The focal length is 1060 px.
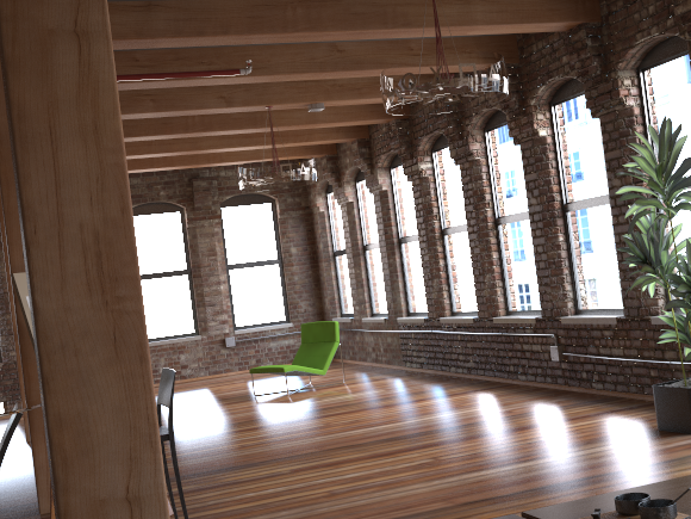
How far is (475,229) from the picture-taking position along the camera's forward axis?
37.3ft

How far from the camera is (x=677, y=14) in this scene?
733 centimetres

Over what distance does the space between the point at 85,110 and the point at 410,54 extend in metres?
6.95

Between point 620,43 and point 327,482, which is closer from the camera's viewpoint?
point 327,482

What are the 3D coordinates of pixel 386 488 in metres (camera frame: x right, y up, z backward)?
(0.25, -1.39, -6.42)

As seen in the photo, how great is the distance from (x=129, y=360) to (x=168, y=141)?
10643 millimetres

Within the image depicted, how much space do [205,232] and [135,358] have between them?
45.9ft

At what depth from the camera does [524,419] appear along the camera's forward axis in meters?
8.41

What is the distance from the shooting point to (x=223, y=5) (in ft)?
24.9

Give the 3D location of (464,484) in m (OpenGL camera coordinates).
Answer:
(0.70, -1.33, -6.23)

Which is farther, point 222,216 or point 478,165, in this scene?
point 222,216

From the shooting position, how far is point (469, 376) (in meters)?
11.9

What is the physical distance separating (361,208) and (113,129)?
12505 millimetres

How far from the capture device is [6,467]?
9.58 metres

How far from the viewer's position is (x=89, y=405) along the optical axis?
9.53ft

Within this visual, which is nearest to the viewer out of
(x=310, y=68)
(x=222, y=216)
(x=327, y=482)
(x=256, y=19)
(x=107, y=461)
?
(x=107, y=461)

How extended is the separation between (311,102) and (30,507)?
513 centimetres

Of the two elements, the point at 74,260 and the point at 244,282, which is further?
the point at 244,282

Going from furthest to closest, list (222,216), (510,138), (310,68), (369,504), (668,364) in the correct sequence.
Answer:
(222,216)
(510,138)
(310,68)
(668,364)
(369,504)

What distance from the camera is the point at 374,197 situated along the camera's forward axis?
14.3 m

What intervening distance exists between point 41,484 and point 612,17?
5.55 metres

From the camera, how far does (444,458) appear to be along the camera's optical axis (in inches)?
282

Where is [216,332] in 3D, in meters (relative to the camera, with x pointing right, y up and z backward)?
(-2.03, -1.15, -16.78)
